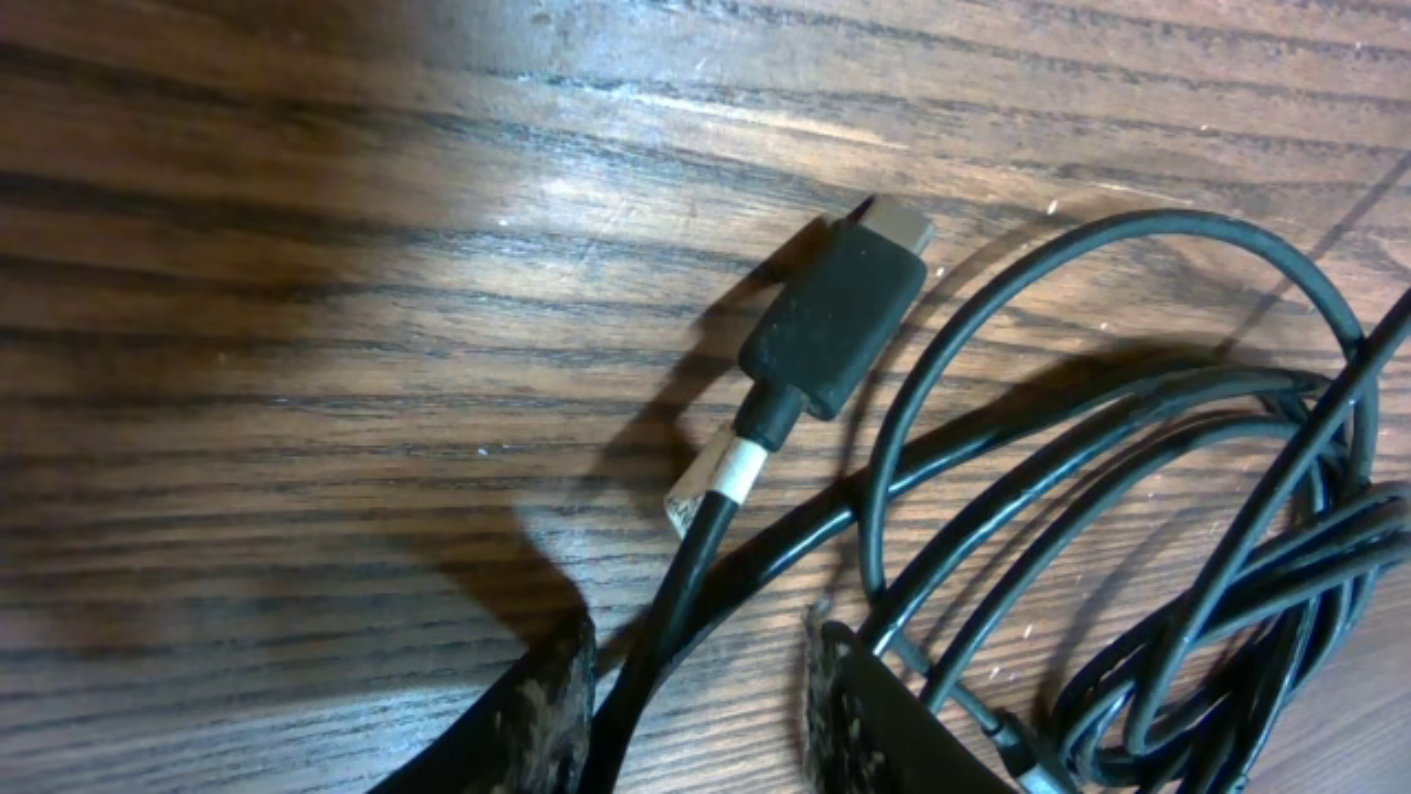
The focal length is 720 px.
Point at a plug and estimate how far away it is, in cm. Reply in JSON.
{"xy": [830, 320], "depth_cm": 7.9}
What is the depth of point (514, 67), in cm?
6.4
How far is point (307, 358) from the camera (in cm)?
6.7
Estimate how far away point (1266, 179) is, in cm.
11.5
